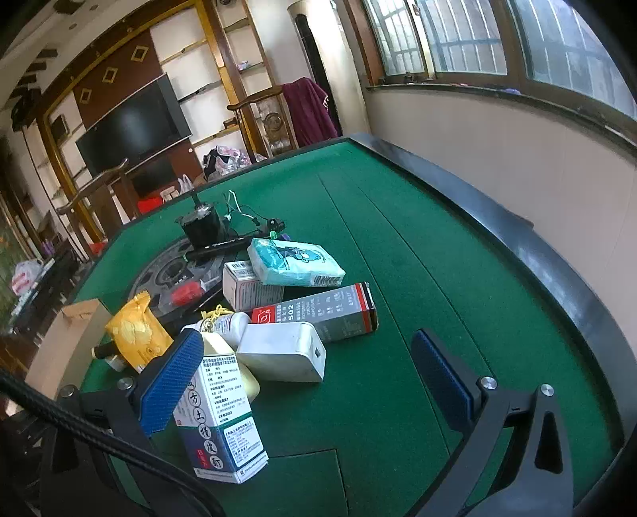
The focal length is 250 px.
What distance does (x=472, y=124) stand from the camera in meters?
0.81

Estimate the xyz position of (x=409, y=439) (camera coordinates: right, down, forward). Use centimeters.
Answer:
(6.0, 10.3, 10.6)

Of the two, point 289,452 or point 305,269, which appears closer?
point 289,452

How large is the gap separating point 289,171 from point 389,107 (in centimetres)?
142.2

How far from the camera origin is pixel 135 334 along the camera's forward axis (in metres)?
0.16

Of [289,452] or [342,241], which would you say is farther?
[342,241]

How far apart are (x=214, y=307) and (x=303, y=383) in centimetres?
12.4

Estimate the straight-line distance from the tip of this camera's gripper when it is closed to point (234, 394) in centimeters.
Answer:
5.6

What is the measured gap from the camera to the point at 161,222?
1.764ft

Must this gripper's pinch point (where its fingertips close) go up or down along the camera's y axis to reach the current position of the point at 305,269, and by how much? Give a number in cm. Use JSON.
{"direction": "up", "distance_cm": 3.1}

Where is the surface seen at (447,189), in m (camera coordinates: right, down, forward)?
(0.186, -0.095, 0.276)

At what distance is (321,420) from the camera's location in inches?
5.19

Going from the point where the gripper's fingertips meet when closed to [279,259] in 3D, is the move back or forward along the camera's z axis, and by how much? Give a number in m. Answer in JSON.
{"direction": "forward", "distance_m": 0.056}

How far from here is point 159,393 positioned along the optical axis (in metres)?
0.06

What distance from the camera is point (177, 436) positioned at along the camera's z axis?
0.447ft

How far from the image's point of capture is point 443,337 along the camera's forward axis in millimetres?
148

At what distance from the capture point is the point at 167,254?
1.246 feet

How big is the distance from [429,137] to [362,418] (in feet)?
4.92

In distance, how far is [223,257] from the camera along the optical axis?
1.022 feet

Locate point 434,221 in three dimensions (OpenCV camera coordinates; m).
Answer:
(0.146, -0.046, 0.248)

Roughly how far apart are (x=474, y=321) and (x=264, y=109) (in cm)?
128.3

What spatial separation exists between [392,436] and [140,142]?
244.4cm

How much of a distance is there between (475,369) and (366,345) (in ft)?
0.27

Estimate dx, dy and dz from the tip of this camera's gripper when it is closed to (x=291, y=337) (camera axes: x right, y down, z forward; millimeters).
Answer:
(-9, 6, 5)

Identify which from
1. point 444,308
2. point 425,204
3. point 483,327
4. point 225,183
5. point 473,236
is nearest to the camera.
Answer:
point 483,327

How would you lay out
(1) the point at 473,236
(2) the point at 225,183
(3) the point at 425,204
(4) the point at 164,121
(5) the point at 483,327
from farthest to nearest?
(4) the point at 164,121
(2) the point at 225,183
(3) the point at 425,204
(1) the point at 473,236
(5) the point at 483,327
